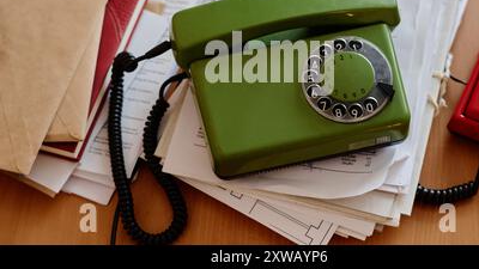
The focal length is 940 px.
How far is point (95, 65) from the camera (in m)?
0.86
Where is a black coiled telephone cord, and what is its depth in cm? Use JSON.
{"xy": [149, 152], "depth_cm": 84.1}
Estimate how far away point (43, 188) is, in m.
0.84
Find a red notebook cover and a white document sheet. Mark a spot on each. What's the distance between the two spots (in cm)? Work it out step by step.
Red notebook cover: at (108, 48), depth ≈ 88.3 cm
White document sheet: at (273, 181), depth ≈ 81.2 cm
Offset in the image plane ≈ 19.5 cm
Depth offset = 88.3 - 81.2 = 7.1 cm
Distance = sqrt(offset in the image plane^2 + depth offset^2) = sqrt(19.5^2 + 7.1^2) = 20.8 cm
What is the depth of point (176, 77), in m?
0.86
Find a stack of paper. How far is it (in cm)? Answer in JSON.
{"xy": [418, 55], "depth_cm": 86.6}
